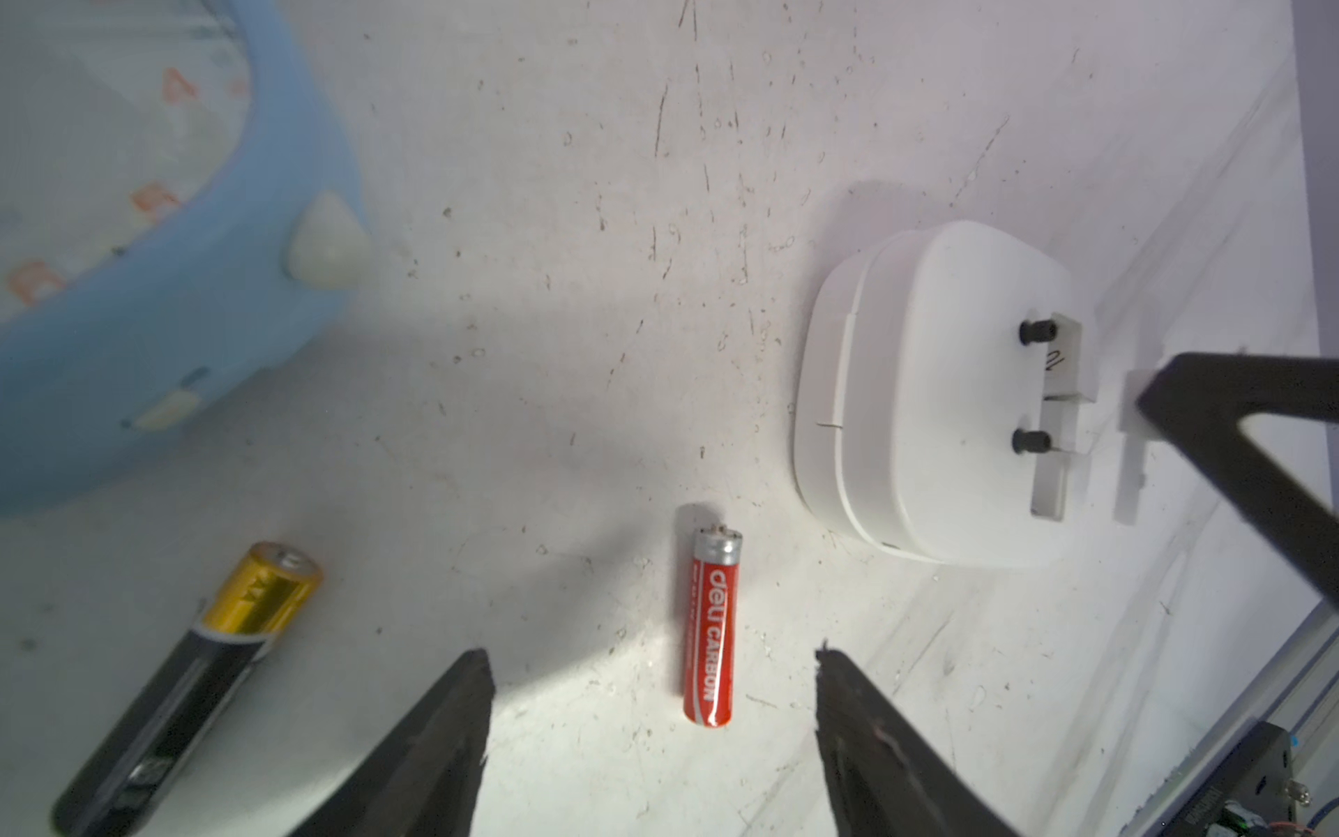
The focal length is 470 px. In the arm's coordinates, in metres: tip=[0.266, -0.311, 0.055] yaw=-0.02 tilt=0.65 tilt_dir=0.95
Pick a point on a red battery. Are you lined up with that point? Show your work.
Red battery: pixel (708, 628)
Where the gripper would land, going straight down: (607, 618)
Error right in the picture ≈ 0.026 m
Error up in the picture ≈ -0.003 m
Picture right, in the arm's axes = (cos(yaw), sin(yaw)) = (cos(-0.02), sin(-0.02)) = (1.000, -0.020)
Picture up, in the arm's axes = (-sin(yaw), cos(yaw)) = (0.020, 1.000)
Move = error right * picture right + error up * picture up = 0.026 * (1.000, -0.020) + (-0.003) * (0.020, 1.000) = (0.026, -0.004) m
Target = tip + move = (0.266, -0.311) + (0.026, -0.004) = (0.292, -0.315) m
Length of the move = sqrt(0.026^2 + (-0.004)^2) = 0.026 m
Lined up (within 0.02 m)? 0.026 >= 0.02, so no
